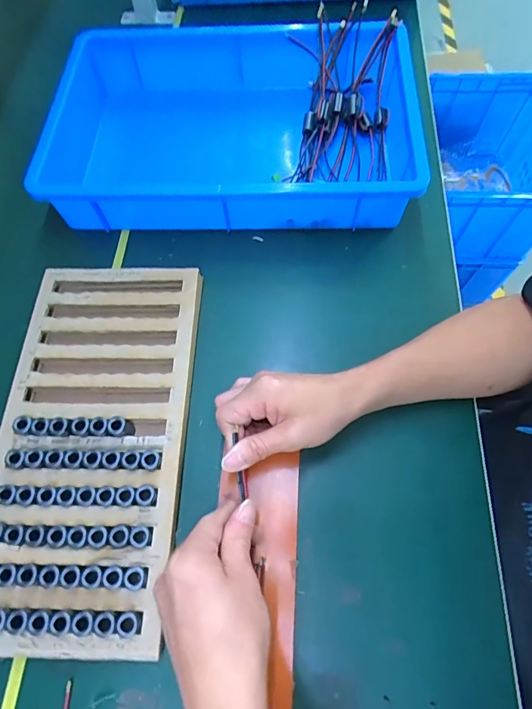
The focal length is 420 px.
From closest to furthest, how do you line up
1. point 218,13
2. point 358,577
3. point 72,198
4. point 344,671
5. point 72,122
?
1. point 344,671
2. point 358,577
3. point 72,198
4. point 72,122
5. point 218,13

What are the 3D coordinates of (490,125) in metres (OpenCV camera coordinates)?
(0.610, -0.620, 1.142)

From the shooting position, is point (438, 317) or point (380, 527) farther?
point (438, 317)

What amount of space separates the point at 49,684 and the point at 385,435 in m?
0.35

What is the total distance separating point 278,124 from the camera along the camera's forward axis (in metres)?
0.60

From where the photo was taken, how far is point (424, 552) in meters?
0.38

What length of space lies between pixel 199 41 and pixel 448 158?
0.89 metres

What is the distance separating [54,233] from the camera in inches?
20.54

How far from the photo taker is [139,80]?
0.56 meters

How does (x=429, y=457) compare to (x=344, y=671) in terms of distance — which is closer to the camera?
(x=344, y=671)

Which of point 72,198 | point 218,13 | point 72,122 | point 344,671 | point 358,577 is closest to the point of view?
point 344,671

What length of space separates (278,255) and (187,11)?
451 millimetres

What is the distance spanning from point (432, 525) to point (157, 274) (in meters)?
0.38

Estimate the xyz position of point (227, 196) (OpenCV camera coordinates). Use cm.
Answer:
(-4.0, -16.6, 44.1)

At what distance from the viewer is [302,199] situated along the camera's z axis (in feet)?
1.47

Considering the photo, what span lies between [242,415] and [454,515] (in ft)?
0.73

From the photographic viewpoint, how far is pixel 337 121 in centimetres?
54.6

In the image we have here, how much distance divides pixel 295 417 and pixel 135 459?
152 millimetres

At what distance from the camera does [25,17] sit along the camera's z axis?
680 millimetres

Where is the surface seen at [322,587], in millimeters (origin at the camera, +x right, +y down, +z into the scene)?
(49, 204, 367)

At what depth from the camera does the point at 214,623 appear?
0.26 meters

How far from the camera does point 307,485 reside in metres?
0.42

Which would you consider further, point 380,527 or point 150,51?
point 150,51
